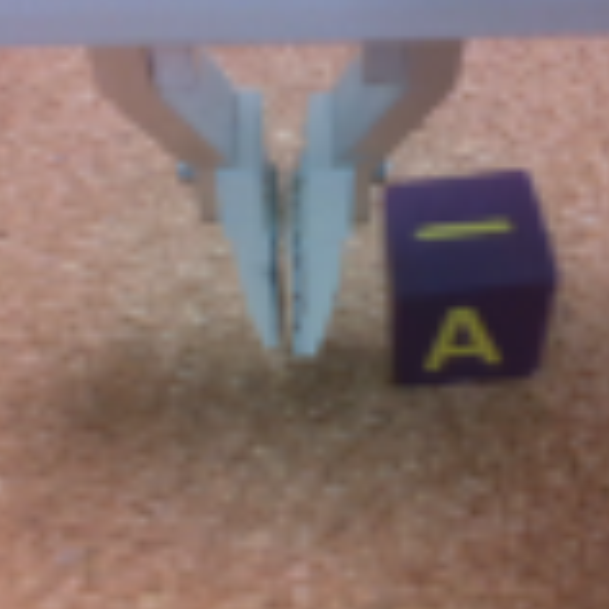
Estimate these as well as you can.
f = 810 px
The depth at the surface at (x=19, y=242) is 23.9 centimetres.
The surface at (x=443, y=219) lies at roughly 17.9 centimetres from the camera.
The range offset of the surface at (x=227, y=242) beyond the surface at (x=389, y=389) is 3.7 centimetres.
Between the surface at (x=404, y=335) and the surface at (x=11, y=366), the one closer to the camera is the surface at (x=404, y=335).
The surface at (x=558, y=443) lies at roughly 18.2 centimetres from the camera.
